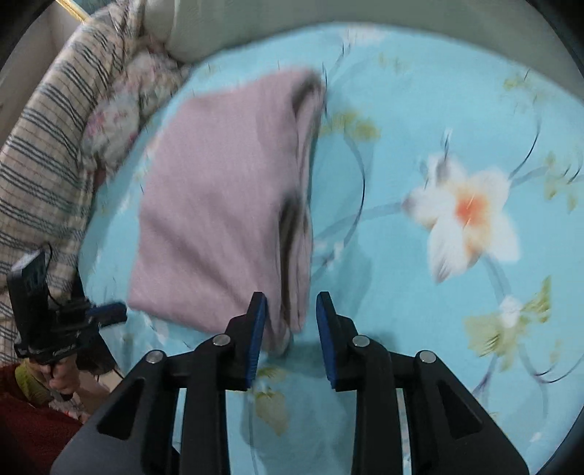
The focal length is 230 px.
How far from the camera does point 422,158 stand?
0.503ft

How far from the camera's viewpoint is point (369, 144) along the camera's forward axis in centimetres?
18.0

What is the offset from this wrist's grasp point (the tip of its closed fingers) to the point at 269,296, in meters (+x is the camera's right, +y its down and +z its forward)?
(-0.014, -0.003, 0.006)

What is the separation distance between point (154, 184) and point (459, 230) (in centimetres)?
27.6

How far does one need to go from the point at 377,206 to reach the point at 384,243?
31 mm

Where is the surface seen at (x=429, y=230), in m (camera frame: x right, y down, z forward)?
(0.097, -0.008, 0.135)

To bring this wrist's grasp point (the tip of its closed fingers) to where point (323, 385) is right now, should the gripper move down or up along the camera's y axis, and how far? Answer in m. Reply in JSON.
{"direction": "down", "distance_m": 0.059}

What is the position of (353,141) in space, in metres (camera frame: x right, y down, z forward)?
(0.059, -0.092, 0.187)

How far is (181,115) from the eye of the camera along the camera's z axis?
22.0cm

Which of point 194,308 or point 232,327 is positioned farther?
point 194,308

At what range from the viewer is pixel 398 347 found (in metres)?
0.12

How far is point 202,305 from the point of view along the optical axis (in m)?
0.17

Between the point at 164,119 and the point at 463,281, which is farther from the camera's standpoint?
the point at 164,119

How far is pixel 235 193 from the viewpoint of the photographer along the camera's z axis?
0.523ft

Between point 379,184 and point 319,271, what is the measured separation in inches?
3.30

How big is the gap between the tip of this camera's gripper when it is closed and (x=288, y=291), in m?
0.01

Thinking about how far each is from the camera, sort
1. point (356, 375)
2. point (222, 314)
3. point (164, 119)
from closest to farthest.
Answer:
point (356, 375), point (222, 314), point (164, 119)

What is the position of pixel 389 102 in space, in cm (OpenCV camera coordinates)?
(10.0, -14.0, 17.8)

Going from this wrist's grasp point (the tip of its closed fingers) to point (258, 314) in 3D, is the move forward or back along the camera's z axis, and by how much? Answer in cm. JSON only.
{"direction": "back", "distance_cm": 2.9}

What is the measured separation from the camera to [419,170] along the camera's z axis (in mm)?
153

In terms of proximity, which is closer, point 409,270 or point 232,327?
point 232,327

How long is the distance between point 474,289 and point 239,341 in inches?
5.38

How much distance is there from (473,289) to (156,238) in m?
0.27

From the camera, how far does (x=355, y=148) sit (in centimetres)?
18.5

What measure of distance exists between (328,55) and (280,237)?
264 millimetres

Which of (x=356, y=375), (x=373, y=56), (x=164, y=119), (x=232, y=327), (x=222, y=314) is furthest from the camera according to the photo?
(x=164, y=119)

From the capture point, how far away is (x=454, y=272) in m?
0.11
